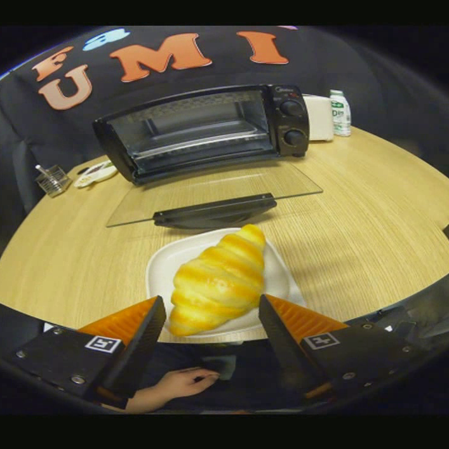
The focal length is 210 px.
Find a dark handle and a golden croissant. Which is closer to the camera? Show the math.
Dark handle: at (214, 211), depth ≈ 23.7 cm
Golden croissant: at (218, 282), depth ≈ 15.3 cm
Compare the depths: 15.3 < 23.7
Answer: golden croissant
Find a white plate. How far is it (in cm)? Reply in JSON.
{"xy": [167, 264], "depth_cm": 23.6}
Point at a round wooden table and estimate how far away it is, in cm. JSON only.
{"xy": [370, 214], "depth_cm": 21.8}
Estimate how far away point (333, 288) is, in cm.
16.8
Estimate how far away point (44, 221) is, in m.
0.434
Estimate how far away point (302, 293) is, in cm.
17.6
